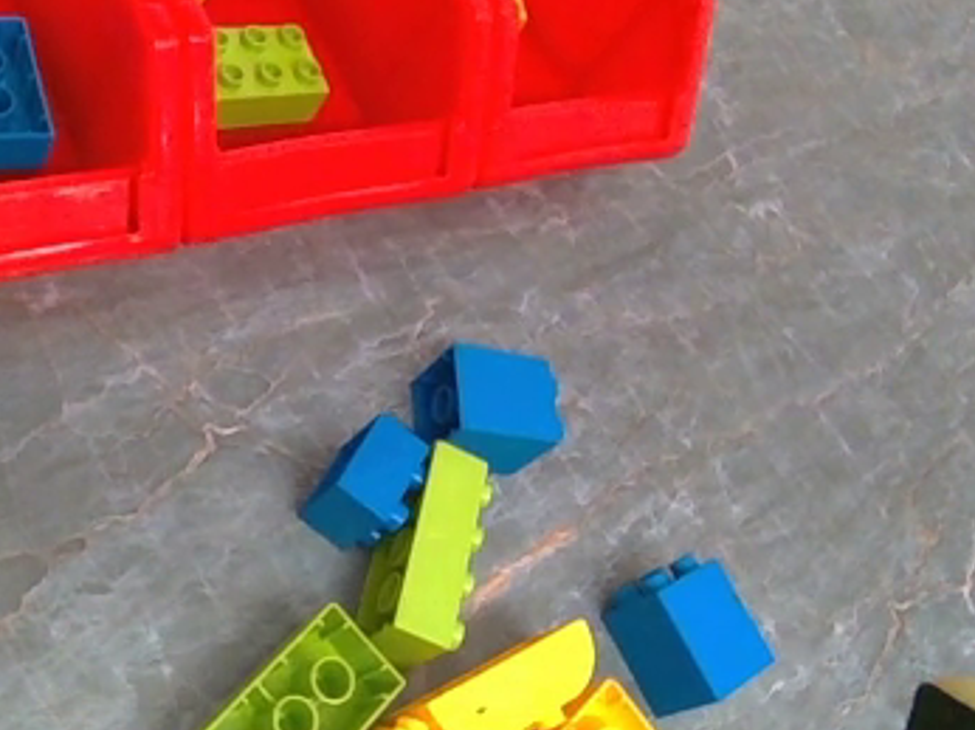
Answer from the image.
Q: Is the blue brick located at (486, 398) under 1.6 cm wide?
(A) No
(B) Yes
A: (A) No
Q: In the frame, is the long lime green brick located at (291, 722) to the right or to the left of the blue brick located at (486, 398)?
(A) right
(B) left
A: (B) left
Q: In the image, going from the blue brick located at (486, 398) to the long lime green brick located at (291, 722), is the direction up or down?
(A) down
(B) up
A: (A) down
